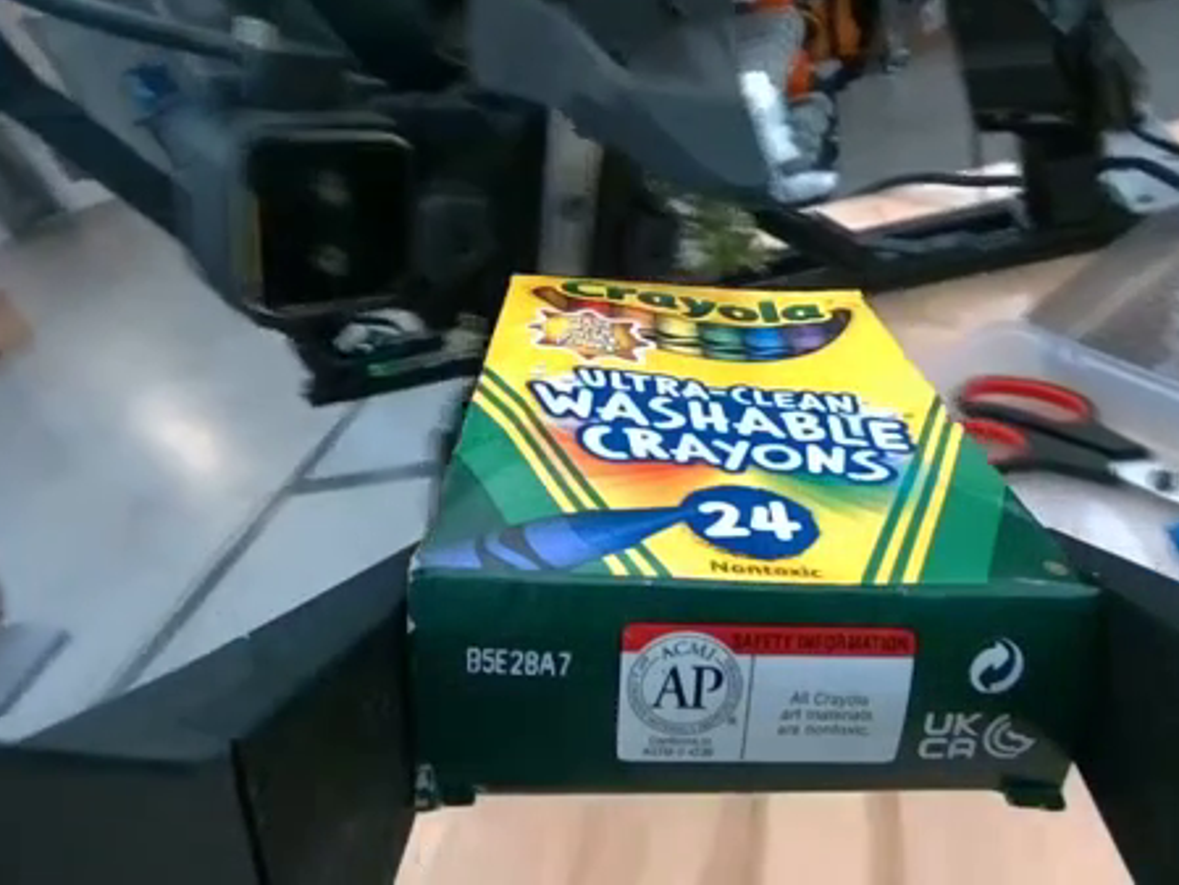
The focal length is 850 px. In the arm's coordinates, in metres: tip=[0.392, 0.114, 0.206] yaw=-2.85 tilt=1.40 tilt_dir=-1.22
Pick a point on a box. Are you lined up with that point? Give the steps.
Box: at (715, 571)
Where the gripper would land if lowered vertically: (736, 561)
Gap right in the picture: about 0.001 m
Gap up in the picture: about -0.019 m
Picture right, in the arm's axes = (cos(yaw), sin(yaw)) = (cos(-2.85), sin(-2.85)) = (-0.958, -0.287)
Picture up, in the arm's axes = (-sin(yaw), cos(yaw)) = (0.287, -0.958)
Move = gap right * picture right + gap up * picture up = 0.001 * (-0.958, -0.287) + (-0.019) * (0.287, -0.958) = (-0.006, 0.018) m
Goal = tip + move = (0.392, 0.114) + (-0.006, 0.018) = (0.386, 0.132) m
Distance to move = sqrt((-0.006)^2 + 0.018^2) = 0.019 m
Lined up (within 0.02 m)? 0.019 < 0.02, so yes
